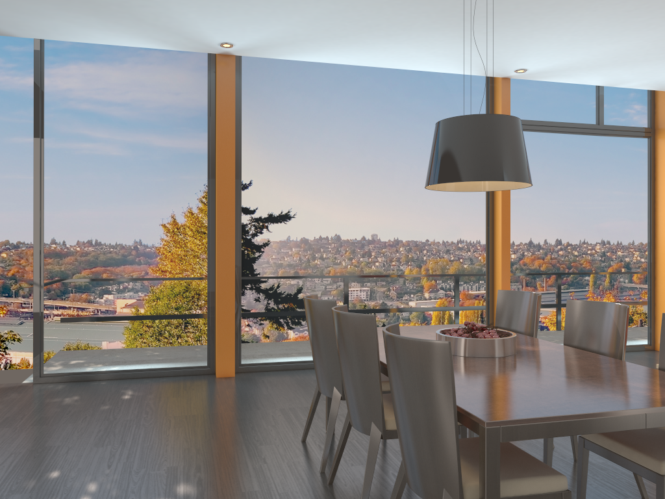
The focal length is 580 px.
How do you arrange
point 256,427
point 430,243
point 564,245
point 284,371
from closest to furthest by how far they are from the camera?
point 256,427, point 284,371, point 430,243, point 564,245

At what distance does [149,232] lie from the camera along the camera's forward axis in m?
5.62

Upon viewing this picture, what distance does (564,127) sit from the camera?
6771 millimetres

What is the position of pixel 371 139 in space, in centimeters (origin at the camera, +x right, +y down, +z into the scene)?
(42, -113, 620)

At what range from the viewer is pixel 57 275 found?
5415mm

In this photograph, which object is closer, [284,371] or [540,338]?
[284,371]

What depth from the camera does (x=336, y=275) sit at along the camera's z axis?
20.0ft

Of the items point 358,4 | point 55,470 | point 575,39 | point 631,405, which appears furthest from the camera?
point 575,39

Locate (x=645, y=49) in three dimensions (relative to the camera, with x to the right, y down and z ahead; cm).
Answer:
(297, -185, 545)

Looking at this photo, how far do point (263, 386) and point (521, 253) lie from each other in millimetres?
3358

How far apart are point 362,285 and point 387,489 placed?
325 centimetres

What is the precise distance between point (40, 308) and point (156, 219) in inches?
52.4

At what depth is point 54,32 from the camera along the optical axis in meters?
5.05

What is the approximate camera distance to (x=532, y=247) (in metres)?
6.70

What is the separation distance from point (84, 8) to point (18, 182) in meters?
4.01

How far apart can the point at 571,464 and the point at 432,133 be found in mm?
3926

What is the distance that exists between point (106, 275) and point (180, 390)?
1365mm

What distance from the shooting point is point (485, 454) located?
1868 mm

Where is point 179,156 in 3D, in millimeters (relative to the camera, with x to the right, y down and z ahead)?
(-1513, -866, 5696)

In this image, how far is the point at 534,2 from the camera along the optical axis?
441cm

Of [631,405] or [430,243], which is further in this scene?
[430,243]

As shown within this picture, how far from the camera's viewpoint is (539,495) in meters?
1.99

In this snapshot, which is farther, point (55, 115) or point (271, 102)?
point (271, 102)
